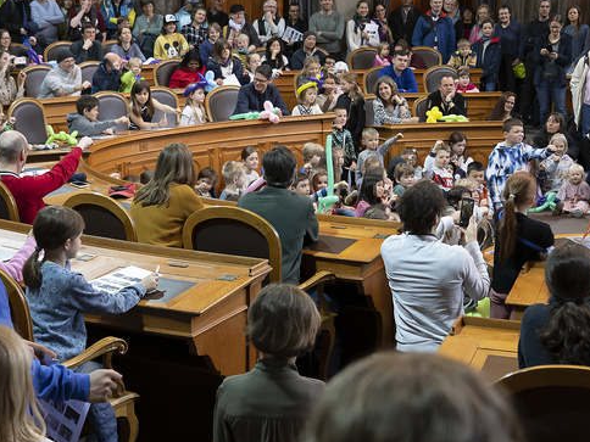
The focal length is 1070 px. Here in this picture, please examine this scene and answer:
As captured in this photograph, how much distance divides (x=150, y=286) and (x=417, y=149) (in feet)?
23.6

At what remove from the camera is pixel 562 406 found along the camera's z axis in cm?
293

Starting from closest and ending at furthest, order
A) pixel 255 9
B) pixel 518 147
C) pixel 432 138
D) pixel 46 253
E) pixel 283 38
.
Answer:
pixel 46 253 → pixel 518 147 → pixel 432 138 → pixel 283 38 → pixel 255 9

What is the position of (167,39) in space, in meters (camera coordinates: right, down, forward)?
(-1.68, -2.37, 14.14)

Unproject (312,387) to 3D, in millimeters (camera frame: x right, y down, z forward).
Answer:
(46, 440, 2794)

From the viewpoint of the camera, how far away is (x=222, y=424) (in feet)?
9.19

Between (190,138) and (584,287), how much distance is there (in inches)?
280

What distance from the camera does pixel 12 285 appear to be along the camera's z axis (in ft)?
11.2

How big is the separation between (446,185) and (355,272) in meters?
3.26

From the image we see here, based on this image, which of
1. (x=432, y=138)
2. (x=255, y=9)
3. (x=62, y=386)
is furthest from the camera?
(x=255, y=9)

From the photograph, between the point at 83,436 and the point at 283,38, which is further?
the point at 283,38

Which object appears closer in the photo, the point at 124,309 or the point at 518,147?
the point at 124,309

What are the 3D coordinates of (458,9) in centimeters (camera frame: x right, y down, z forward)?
(249, -323, 1681)

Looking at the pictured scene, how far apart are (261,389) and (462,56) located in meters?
12.6

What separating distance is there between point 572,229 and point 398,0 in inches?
469

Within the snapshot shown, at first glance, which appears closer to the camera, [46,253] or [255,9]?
[46,253]

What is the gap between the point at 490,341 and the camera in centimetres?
401

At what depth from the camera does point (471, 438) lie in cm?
92

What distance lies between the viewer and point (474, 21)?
1637cm

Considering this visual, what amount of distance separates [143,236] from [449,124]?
6.30 metres

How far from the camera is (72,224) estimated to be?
12.5 feet

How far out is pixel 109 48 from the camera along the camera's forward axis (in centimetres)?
1255

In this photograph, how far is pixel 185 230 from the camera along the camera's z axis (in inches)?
215
